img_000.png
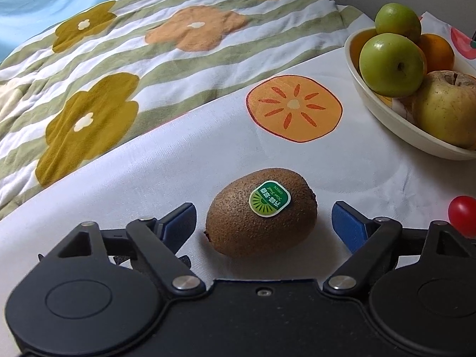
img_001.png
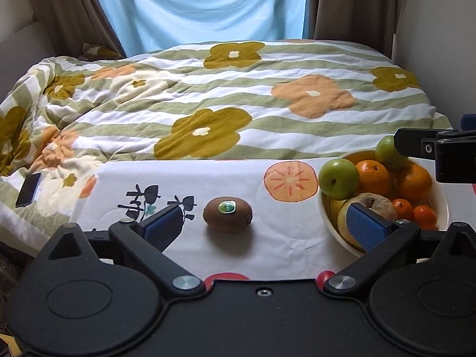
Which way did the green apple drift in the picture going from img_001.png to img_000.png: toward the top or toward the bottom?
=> toward the top
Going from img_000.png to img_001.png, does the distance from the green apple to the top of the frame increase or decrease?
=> increase
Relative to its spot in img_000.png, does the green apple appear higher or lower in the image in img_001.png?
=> lower
